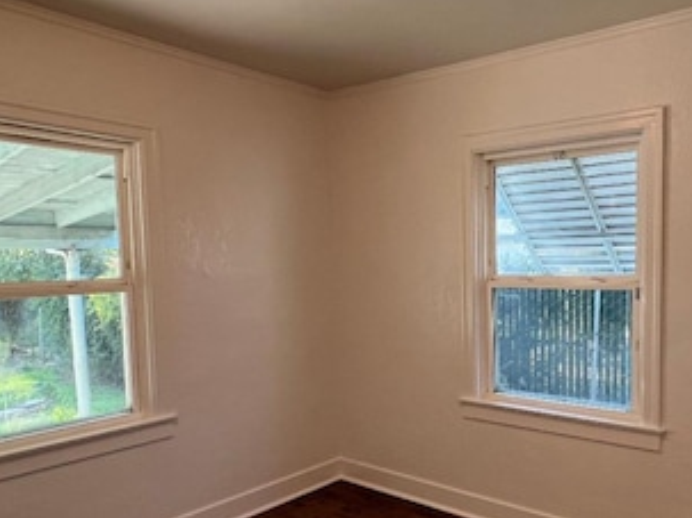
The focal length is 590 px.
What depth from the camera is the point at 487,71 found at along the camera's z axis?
116 inches

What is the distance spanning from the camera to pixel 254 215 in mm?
3407

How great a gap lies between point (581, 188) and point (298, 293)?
174 centimetres

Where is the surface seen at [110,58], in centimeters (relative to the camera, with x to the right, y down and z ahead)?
(-96, -86, 294)

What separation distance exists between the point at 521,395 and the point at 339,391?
1.26 m

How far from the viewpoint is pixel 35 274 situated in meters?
2.81

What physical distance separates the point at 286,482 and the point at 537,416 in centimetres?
155

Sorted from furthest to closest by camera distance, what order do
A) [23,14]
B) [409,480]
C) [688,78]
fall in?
[409,480]
[23,14]
[688,78]

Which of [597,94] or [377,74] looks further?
[377,74]

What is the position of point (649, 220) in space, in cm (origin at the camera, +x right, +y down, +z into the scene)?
(131, -17, 235)

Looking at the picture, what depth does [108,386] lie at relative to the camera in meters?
2.99

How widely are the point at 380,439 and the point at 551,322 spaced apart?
4.31ft

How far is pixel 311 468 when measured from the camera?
3.60 meters

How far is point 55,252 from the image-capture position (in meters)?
2.88

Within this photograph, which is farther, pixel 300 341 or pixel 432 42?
pixel 300 341

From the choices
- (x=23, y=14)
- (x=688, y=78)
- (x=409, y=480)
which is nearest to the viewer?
(x=688, y=78)

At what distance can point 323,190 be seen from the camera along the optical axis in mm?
3734

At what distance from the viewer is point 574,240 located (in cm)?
272

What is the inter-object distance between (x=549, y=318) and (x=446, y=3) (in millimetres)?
1491

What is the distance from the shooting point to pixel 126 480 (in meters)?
2.92

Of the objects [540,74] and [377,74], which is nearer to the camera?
[540,74]

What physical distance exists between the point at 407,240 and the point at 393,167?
0.42 metres

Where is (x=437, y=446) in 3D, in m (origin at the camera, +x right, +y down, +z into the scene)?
(0.53, 1.04, 3.19)
